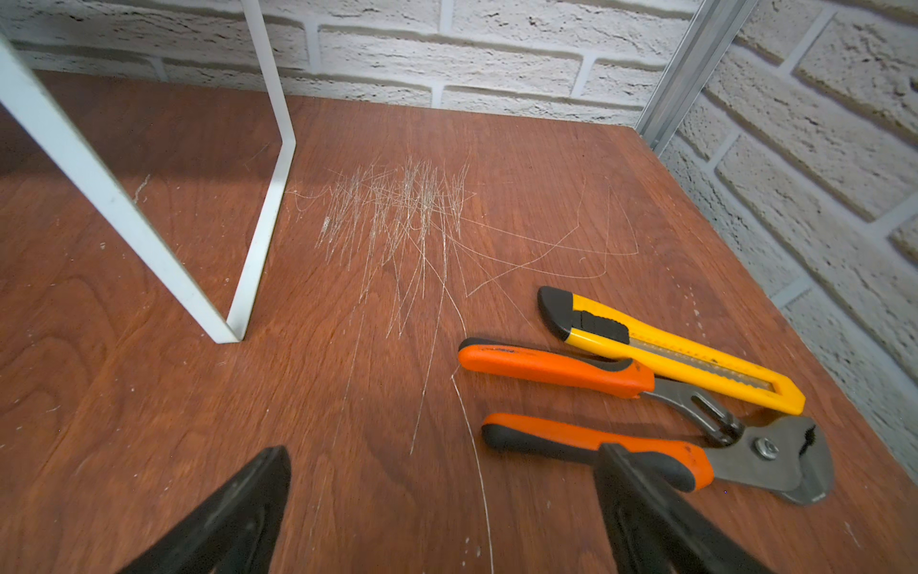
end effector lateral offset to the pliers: Right 16.9 cm.
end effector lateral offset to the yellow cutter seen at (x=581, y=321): Right 8.4 cm.
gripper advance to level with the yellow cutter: 10.6 cm.
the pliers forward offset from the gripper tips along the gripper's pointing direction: 4.8 cm.
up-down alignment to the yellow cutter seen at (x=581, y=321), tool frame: Down 2.2 cm.
